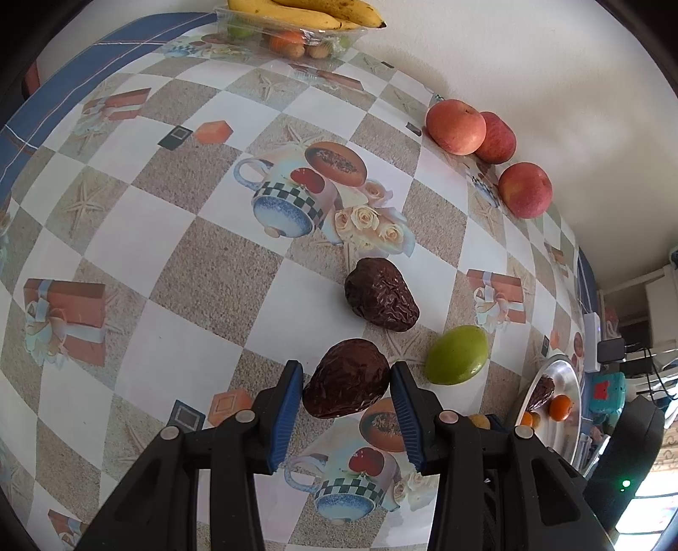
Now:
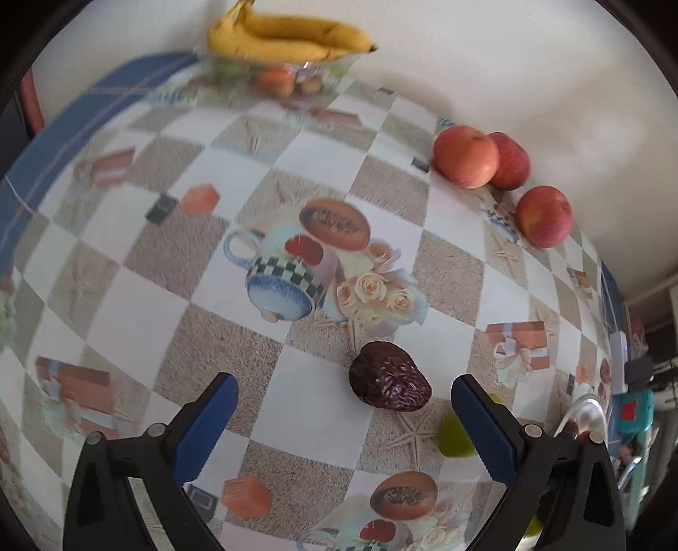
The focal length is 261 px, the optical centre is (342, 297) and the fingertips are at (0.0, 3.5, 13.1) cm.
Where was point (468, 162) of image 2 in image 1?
[458, 130]
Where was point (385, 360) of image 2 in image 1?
[380, 269]
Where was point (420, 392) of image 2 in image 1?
[410, 309]
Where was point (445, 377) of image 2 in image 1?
[431, 308]
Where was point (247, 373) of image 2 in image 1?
[247, 281]
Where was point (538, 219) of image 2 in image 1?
[519, 190]
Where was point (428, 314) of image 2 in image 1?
[415, 249]
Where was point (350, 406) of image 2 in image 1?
[344, 318]
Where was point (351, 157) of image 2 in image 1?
[353, 113]
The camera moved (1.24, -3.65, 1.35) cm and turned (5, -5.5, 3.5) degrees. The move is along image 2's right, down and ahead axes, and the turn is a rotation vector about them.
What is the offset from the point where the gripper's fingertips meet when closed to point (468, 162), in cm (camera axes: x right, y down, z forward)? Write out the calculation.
Same point in image 1: (458, 130)
Lens distortion: too large to triangulate
Depth by eye ≈ 20.4 cm
Right of the camera ≈ 12.0 cm
Down from the camera ≈ -13.0 cm
Offset = (right, down, depth) - fingertips = (12.0, -13.0, 20.4) - (0.0, 3.5, 13.1) = (12.0, -16.5, 7.3) cm
Between the fingers? no
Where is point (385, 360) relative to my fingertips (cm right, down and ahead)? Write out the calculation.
Same point in image 1: (380, 269)
Lens distortion: small
With the camera's turn undone = (380, 269) rotated by (-5, 5.5, -3.5) degrees = (405, 289)
Parallax in y = 289 - 360 = -71 px
Pixels from centre = 289 - 297 = -8 px
Depth = (focal length × move down - pixels from centre × move ahead) / parallax = (261 × (-3.65) - (-8) × 1.35) / (-71) = (-952.65 - (-10.8)) / (-71) = -941.85 / (-71) = 13.3 cm
Right of the camera = (x - centre x) × depth / focal length = (385 - 342) × 13.3 / 261 = 2.2 cm
Down from the camera = (y - centre y) × depth / focal length = (360 - 297) × 13.3 / 261 = 3.2 cm
Offset = (right, down, depth) - fingertips = (2.2, 3.2, 13.3) - (0.0, 3.5, 13.1) = (2.2, -0.3, 0.2) cm
Between the fingers? maybe
